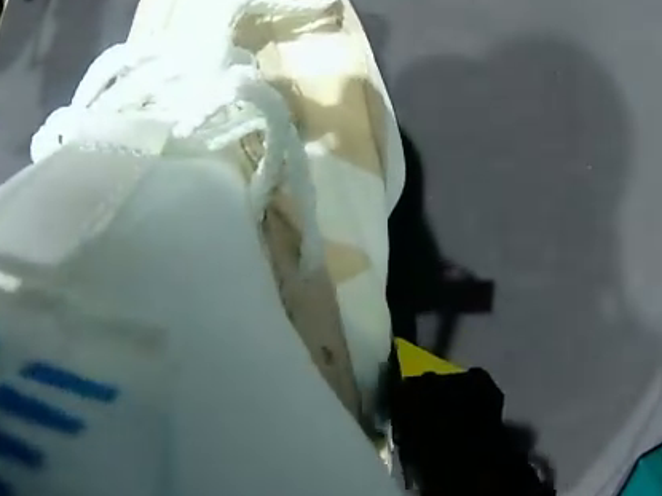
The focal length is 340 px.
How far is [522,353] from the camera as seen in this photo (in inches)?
6.08

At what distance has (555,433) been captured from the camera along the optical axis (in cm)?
16.2

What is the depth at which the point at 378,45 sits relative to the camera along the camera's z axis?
0.444 feet

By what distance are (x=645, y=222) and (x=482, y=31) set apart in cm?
14.0

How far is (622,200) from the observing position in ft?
0.423

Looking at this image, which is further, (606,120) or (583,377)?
(583,377)

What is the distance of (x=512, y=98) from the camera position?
130 mm

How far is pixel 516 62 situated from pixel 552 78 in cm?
2.1

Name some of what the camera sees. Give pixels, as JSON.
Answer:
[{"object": "laces", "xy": [249, 75]}]

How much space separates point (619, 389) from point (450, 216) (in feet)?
0.581

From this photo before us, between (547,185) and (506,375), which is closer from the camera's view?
(547,185)

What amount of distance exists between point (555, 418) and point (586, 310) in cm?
7.7

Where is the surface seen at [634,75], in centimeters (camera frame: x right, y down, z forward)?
(16.7, -9.3, 11.2)

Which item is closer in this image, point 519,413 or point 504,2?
point 504,2

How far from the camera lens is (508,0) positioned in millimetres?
119

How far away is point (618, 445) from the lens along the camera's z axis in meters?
0.158

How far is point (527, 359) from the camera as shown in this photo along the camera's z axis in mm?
155

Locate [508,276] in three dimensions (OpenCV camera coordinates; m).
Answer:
(0.085, 0.015, 0.148)
